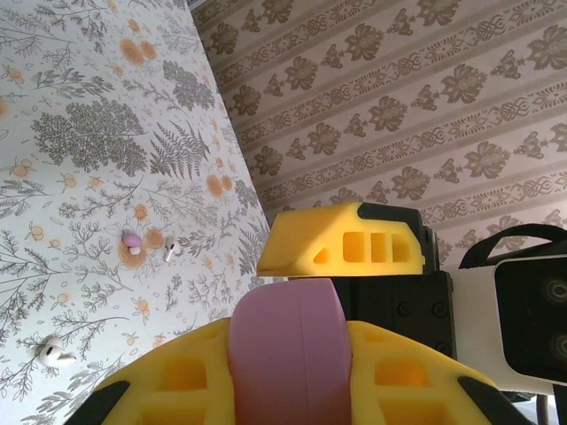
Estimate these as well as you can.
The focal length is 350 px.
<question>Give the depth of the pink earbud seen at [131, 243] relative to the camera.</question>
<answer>412 mm.</answer>
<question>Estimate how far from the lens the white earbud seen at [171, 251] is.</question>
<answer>469 mm.</answer>
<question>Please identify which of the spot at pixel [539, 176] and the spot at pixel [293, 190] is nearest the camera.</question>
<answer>The spot at pixel [539, 176].</answer>
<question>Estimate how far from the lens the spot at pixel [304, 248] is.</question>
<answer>106 mm.</answer>
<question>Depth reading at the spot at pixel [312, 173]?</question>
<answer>740 mm.</answer>
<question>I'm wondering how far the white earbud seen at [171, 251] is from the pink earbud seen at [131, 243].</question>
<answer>66 mm.</answer>
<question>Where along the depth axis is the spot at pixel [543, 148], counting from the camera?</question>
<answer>582 mm.</answer>
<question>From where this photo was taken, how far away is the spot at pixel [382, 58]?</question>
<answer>641 mm.</answer>
